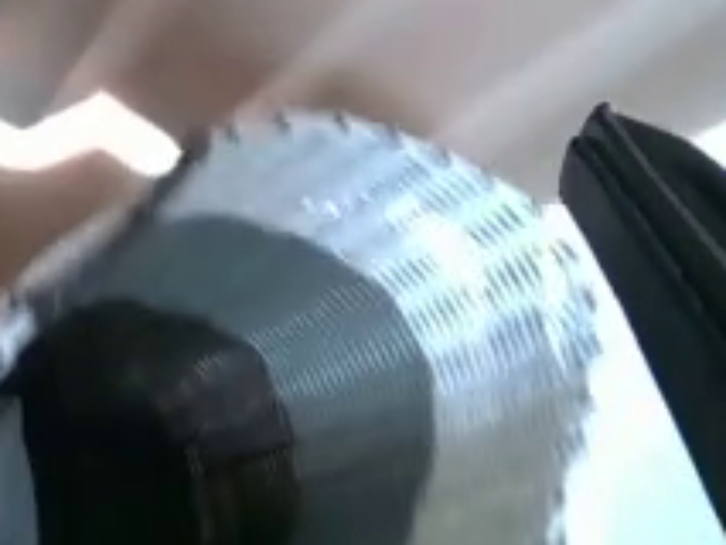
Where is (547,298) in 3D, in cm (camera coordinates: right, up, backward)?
(11.7, -1.6, -79.1)

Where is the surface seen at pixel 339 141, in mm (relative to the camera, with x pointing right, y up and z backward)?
(-17, 84, -727)

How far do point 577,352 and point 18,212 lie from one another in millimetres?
504

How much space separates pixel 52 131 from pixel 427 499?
19.30 inches

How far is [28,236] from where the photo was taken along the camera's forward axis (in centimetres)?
98.4

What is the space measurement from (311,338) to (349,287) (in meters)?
0.07

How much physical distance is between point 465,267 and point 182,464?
363 millimetres

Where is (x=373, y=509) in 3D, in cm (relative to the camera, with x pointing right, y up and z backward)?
(0.4, -17.3, -84.9)

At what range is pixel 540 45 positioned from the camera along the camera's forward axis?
1.00m

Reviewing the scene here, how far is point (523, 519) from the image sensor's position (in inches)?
27.67

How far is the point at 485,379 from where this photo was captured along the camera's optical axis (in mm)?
815

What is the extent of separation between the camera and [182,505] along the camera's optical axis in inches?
39.97

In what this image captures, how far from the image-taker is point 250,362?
95.5 cm

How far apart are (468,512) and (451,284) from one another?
161 millimetres

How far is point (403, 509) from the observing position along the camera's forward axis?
82.3 cm

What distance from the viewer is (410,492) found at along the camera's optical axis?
82.6 centimetres

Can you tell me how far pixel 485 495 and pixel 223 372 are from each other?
0.982 feet

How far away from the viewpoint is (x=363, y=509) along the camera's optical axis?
0.86 m
